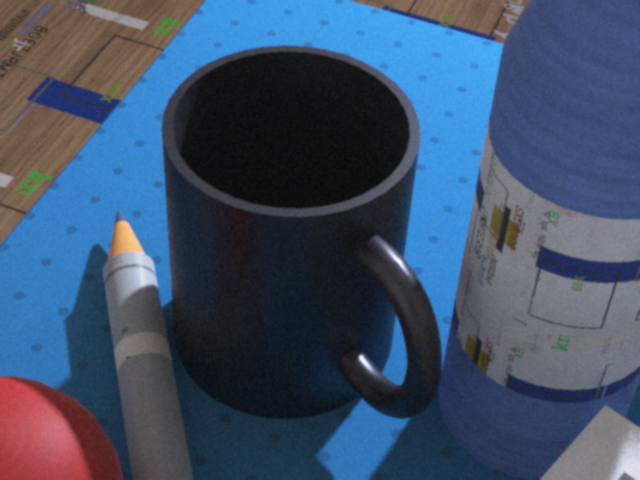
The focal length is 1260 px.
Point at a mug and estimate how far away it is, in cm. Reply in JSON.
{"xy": [295, 273], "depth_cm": 35.1}
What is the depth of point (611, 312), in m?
0.33
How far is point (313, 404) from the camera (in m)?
0.40
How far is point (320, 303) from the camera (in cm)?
36.3
